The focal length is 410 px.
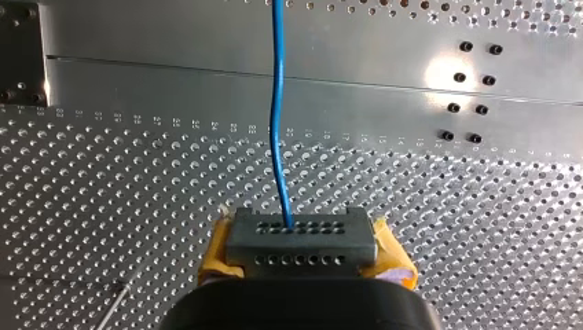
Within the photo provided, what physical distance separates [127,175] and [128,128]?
52 mm

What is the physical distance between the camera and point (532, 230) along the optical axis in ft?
1.560

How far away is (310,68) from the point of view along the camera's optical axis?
418mm

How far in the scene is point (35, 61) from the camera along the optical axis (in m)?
0.412

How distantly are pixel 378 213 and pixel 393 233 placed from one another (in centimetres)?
3.1

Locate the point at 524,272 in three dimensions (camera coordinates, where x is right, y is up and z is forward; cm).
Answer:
(27.4, -11.4, 49.2)

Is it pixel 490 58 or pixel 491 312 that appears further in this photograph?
pixel 491 312

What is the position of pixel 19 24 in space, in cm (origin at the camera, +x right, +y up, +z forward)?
(-26.5, 14.8, 40.0)

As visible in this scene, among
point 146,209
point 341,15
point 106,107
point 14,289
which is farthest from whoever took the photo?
point 14,289

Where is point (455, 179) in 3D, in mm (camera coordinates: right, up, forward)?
(178, -3, 456)

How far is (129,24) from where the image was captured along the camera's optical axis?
15.93 inches

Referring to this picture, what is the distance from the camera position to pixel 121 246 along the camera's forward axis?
18.85 inches

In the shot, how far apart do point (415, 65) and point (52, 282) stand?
47.9 centimetres

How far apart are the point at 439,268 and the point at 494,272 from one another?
2.58 inches

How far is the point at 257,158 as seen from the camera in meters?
0.447

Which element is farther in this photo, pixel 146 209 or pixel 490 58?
pixel 146 209

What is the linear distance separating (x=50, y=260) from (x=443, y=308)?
47.1cm

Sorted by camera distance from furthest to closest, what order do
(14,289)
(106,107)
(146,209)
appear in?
1. (14,289)
2. (146,209)
3. (106,107)

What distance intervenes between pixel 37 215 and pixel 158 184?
0.143m

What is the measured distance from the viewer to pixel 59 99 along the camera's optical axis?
0.427m

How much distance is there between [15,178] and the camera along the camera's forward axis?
0.452 meters

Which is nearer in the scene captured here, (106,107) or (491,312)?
(106,107)

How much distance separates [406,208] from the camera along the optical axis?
0.466 meters
